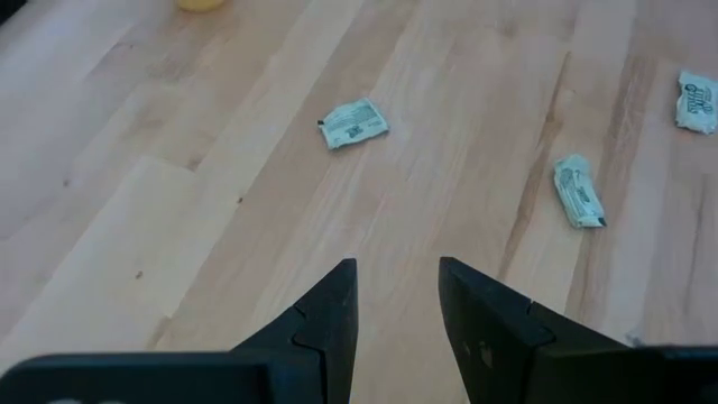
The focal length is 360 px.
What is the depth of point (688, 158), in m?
0.274
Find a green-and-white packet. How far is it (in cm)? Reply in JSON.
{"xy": [581, 207], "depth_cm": 25.6}
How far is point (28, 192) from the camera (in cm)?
27.5
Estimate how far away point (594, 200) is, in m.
0.259
